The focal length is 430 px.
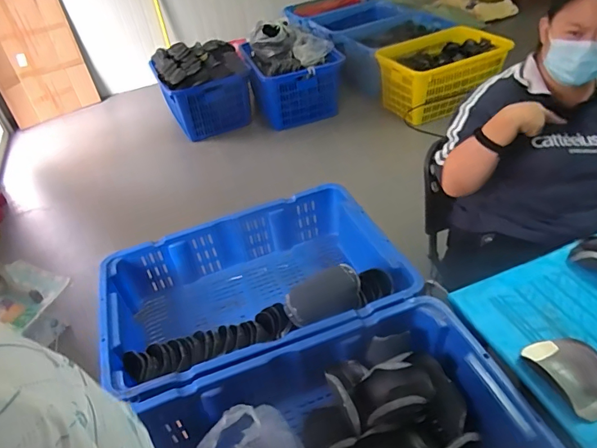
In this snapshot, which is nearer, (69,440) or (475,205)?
(69,440)

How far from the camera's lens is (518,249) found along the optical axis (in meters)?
1.316

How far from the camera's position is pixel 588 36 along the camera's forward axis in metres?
1.030

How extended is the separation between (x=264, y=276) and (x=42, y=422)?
992mm

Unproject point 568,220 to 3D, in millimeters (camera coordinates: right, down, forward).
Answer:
(666, -8, 1120)

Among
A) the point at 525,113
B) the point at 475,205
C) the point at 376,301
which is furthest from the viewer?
the point at 475,205

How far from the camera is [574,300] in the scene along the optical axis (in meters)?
0.864

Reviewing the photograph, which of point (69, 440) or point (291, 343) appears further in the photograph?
point (291, 343)

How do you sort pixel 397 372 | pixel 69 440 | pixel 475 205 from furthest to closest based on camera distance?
pixel 475 205
pixel 397 372
pixel 69 440

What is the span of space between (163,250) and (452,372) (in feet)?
2.449

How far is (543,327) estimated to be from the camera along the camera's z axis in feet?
2.702

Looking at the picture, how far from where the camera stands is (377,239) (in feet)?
3.391

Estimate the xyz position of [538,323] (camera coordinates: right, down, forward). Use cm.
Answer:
(44.1, 18.4, 83.2)

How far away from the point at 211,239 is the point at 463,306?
2.120 ft

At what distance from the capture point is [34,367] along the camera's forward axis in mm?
217

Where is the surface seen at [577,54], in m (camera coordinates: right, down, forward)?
(0.645, -0.393, 1.049)

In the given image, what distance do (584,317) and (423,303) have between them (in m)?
0.283

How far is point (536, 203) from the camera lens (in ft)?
3.675

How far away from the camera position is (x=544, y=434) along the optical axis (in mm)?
706

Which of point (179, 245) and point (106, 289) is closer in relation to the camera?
point (106, 289)

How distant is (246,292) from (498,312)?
59.8 centimetres

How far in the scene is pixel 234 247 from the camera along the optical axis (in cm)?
120.5

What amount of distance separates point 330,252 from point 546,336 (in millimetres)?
573
